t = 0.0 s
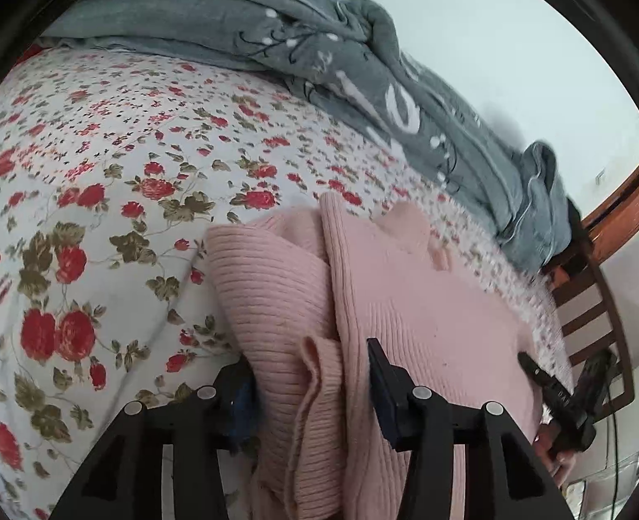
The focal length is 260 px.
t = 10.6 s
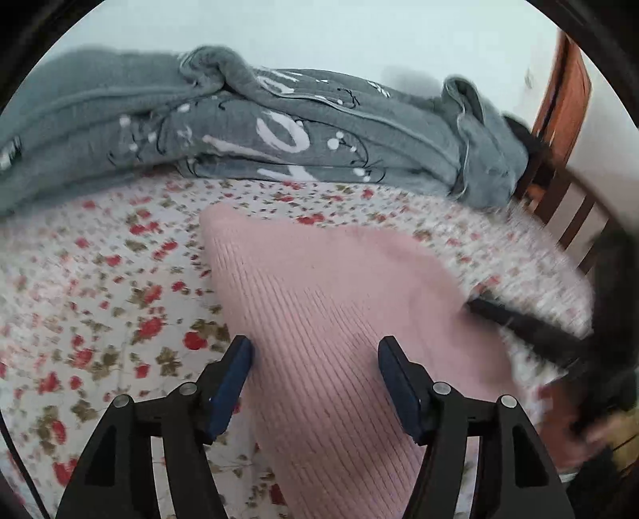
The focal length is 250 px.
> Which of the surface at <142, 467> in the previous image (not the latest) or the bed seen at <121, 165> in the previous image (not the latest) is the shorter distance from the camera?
surface at <142, 467> in the previous image (not the latest)
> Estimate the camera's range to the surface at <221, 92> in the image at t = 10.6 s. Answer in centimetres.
30.7
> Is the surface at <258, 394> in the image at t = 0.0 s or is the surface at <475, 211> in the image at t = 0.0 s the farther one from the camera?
surface at <475, 211> in the image at t = 0.0 s
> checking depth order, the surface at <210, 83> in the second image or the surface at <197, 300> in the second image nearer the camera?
surface at <197, 300> in the second image
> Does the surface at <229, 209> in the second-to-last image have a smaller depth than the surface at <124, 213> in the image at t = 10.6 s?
Yes.
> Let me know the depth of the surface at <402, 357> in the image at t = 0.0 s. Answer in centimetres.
11.9
